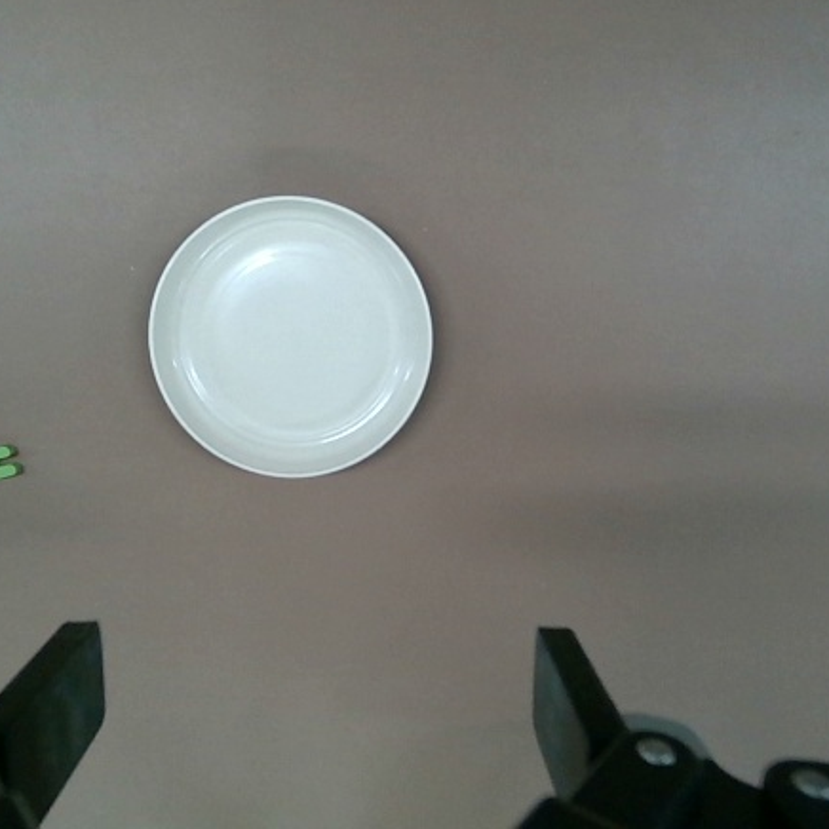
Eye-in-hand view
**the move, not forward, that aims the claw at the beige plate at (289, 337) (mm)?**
left: 46 millimetres, up: 44 millimetres

